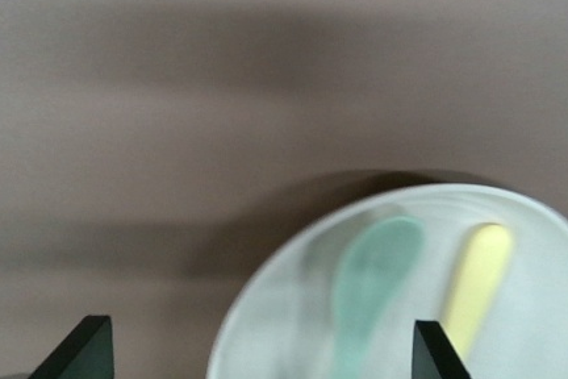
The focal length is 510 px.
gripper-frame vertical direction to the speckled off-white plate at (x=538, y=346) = Down.
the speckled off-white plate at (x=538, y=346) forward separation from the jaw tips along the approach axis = 4in.
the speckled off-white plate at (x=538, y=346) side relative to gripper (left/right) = Right.
